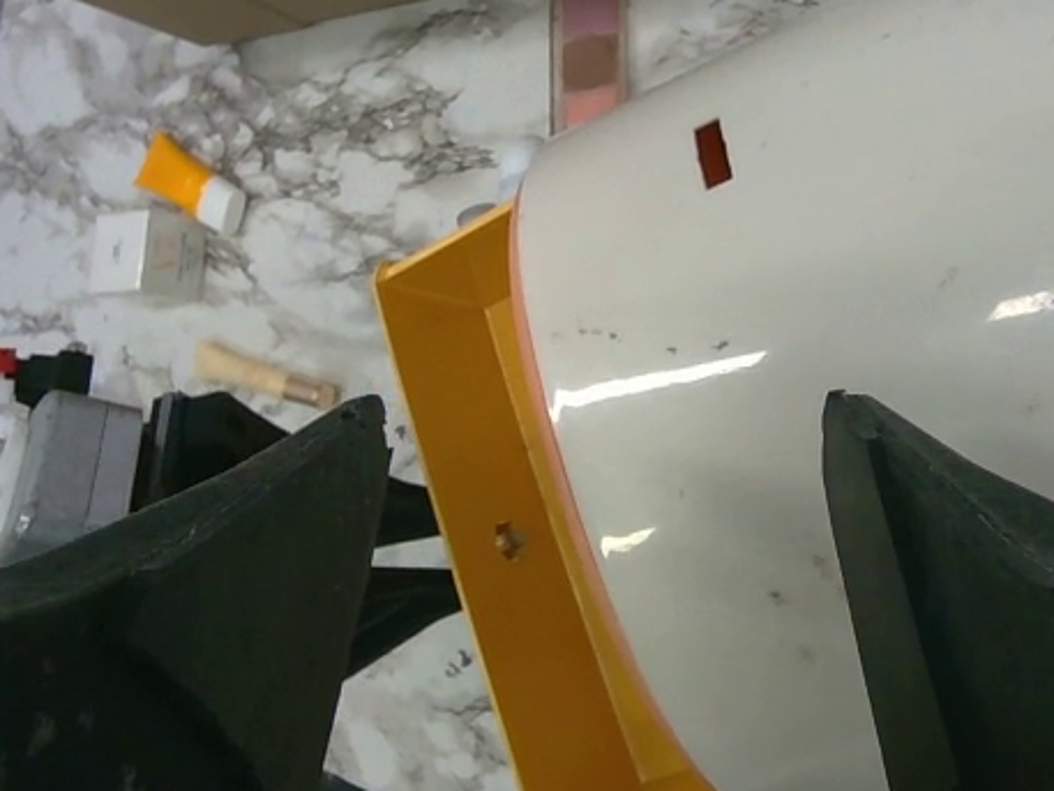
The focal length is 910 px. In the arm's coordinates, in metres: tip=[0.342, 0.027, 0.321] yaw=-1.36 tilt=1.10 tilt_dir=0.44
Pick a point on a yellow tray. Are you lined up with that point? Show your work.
Yellow tray: at (603, 769)
Spot straight below the gripper: (720, 425)
Offset right in the picture ≈ -0.097 m
Offset up in the picture ≈ -0.119 m
Picture right, in the arm's axes = (cos(yaw), sin(yaw)) = (cos(-1.36), sin(-1.36)) = (0.209, -0.978)
Picture up, in the arm's axes = (-sin(yaw), cos(yaw)) = (0.978, 0.209)
Move = offset right * picture right + offset up * picture up = -0.097 * (0.209, -0.978) + (-0.119) * (0.978, 0.209) = (-0.137, 0.070) m
Target = tip + move = (0.342, 0.027) + (-0.137, 0.070) = (0.205, 0.097) m
Length of the move = sqrt((-0.137)^2 + 0.070^2) = 0.154 m
Lined up (within 0.02 m)? 0.154 >= 0.02, so no
